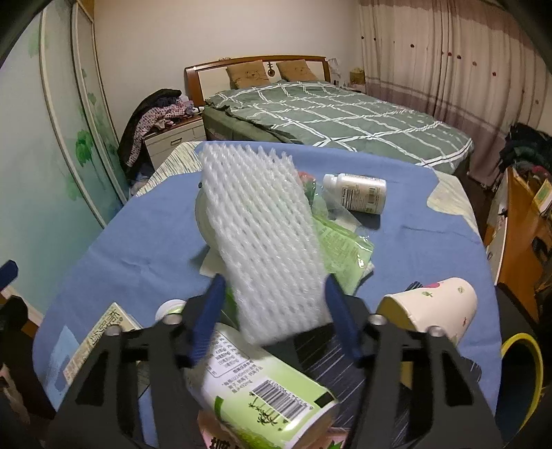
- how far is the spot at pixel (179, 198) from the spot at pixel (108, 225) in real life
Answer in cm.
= 14.8
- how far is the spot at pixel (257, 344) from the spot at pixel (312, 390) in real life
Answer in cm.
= 3.8
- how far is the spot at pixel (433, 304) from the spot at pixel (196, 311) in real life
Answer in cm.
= 15.3
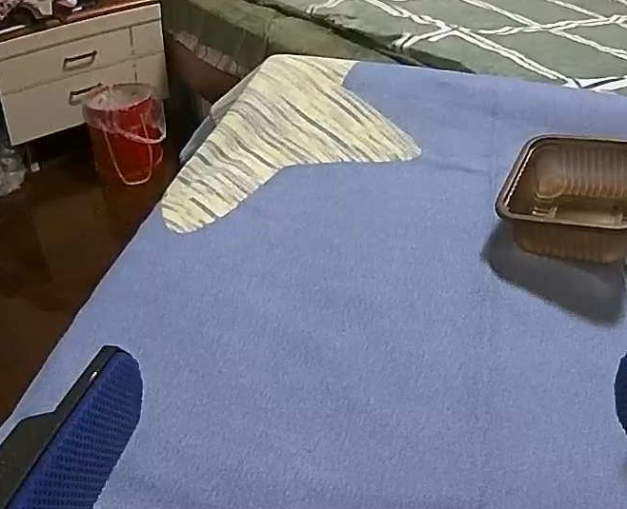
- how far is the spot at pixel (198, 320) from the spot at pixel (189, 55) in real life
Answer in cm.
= 166.0
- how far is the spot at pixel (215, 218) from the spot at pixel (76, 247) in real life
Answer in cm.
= 139.7
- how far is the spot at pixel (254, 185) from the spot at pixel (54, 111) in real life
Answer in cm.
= 166.8
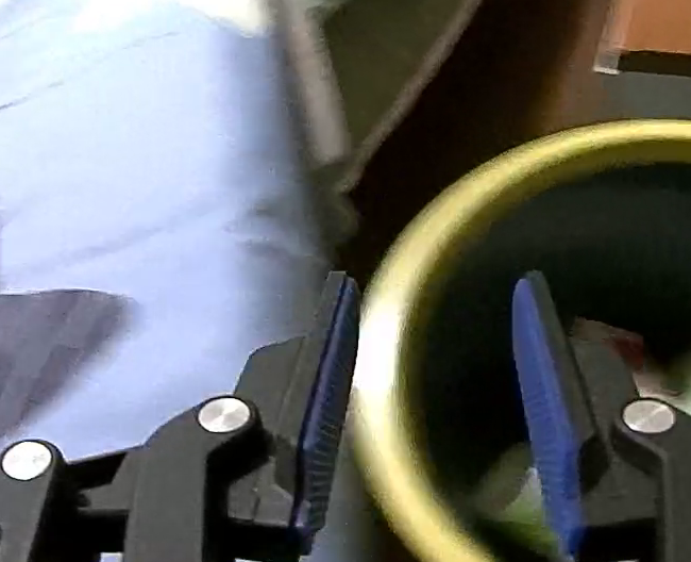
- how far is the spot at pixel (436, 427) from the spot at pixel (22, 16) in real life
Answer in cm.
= 40.4
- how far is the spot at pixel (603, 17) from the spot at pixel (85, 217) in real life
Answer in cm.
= 170.2
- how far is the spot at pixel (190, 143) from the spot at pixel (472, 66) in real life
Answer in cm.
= 145.2
